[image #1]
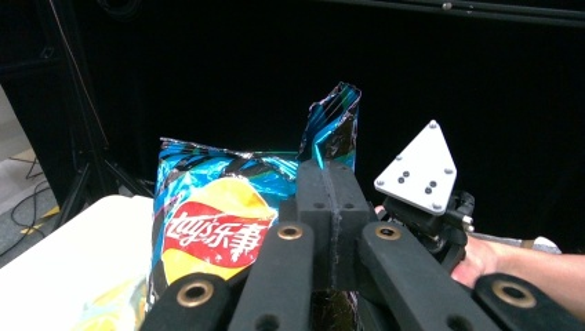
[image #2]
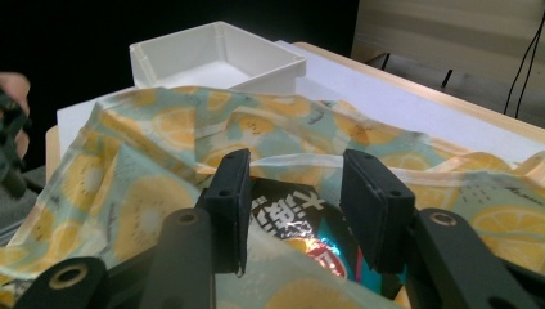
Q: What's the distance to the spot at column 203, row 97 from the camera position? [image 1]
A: around 50.2 inches
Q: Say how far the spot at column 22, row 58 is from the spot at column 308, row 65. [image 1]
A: around 38.4 inches
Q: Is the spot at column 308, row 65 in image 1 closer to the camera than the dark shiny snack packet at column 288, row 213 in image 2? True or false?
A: false
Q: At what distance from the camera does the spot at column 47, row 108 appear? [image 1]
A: around 43.5 inches
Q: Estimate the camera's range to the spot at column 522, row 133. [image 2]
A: around 14.5 inches
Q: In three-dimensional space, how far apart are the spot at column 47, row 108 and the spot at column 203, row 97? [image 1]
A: around 22.2 inches
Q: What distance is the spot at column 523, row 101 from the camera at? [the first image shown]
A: around 41.3 inches
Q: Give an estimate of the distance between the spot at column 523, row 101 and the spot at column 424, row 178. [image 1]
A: around 43.9 inches
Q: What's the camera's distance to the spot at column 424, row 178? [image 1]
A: around 8.9 inches
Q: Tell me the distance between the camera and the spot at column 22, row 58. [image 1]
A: around 39.4 inches
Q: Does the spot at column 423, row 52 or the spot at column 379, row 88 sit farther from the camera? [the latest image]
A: the spot at column 423, row 52
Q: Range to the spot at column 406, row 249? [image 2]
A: around 2.8 inches
